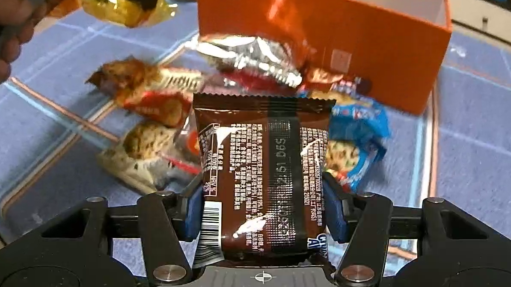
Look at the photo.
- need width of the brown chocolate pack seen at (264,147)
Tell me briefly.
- Around 4.3 cm, I'd say.
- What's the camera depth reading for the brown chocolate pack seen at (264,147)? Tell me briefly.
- Roughly 11.9 cm.
